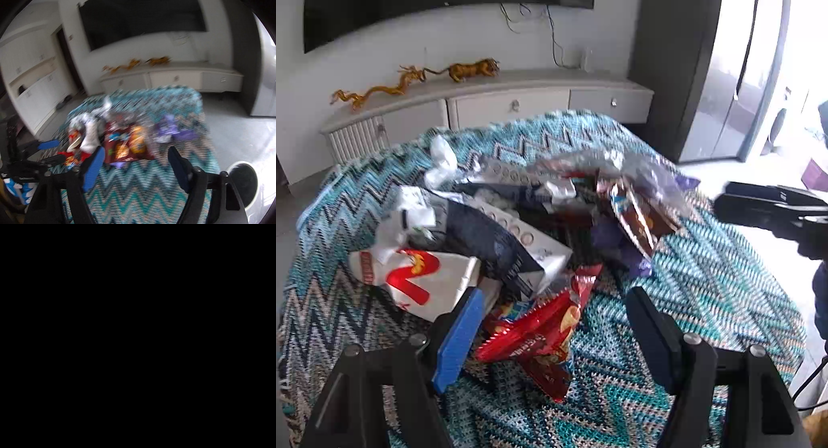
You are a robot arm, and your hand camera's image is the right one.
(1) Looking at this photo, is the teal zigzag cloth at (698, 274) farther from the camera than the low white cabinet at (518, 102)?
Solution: No
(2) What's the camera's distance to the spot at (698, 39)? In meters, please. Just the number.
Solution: 0.844
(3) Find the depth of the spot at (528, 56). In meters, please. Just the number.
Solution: 1.151
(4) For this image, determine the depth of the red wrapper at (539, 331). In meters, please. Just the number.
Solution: 0.126
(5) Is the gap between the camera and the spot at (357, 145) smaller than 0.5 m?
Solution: No
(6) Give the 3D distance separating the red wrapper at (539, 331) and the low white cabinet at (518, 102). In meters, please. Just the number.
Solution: 1.131
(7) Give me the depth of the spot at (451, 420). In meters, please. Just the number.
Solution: 0.121
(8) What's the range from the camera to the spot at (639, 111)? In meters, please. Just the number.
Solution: 1.350
